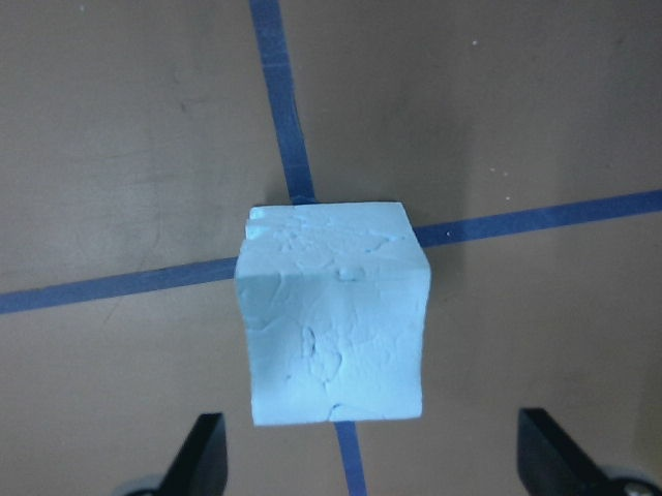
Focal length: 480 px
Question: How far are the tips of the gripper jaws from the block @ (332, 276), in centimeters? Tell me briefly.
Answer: The block @ (332, 276) is located 5.4 cm from the end effector's fingertips.

